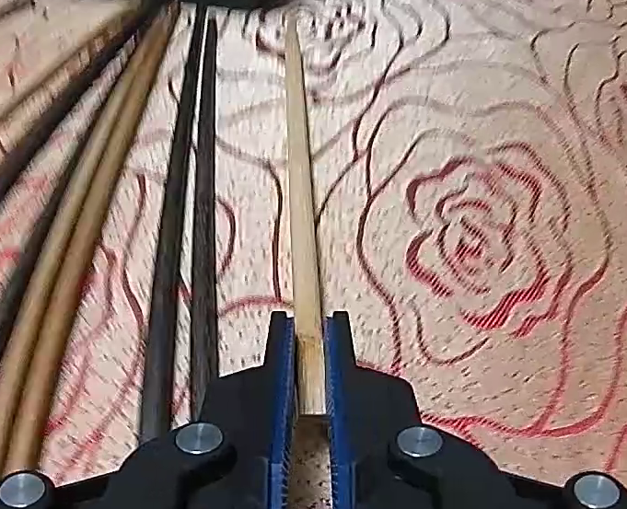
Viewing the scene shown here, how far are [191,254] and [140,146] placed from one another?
57mm

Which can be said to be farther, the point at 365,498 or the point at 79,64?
the point at 79,64

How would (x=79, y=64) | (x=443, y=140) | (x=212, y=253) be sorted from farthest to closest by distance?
(x=79, y=64) > (x=443, y=140) > (x=212, y=253)

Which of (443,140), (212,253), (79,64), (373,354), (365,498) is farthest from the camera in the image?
(79,64)

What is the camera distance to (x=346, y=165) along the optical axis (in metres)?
0.191

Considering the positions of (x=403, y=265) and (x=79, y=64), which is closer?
(x=403, y=265)

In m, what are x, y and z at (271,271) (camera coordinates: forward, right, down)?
(0.163, -0.012, 0.005)

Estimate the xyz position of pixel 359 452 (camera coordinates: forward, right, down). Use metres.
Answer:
(0.084, 0.007, 0.031)

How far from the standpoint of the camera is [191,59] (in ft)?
0.766

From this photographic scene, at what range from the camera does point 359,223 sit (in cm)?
17.4

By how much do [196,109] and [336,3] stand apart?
107 mm

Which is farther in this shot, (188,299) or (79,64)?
(79,64)

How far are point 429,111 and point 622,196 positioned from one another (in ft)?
0.263

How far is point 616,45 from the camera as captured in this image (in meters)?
0.247

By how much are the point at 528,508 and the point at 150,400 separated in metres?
0.093

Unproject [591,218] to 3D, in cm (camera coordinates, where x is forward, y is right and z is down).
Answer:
(17.3, 9.3, -1.0)

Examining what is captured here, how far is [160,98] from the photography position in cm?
21.8

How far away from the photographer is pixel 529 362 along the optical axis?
14.2cm

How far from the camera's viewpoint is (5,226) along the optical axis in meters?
0.174

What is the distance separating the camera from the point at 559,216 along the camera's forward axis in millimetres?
174

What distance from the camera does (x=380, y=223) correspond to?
0.174m

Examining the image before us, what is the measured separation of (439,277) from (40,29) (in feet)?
0.811

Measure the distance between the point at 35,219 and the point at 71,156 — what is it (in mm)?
30
